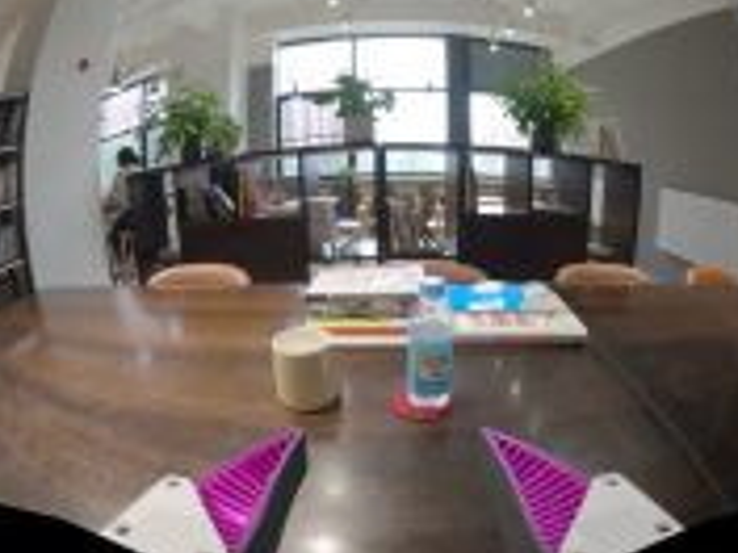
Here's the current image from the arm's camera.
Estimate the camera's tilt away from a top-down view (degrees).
about 74 deg
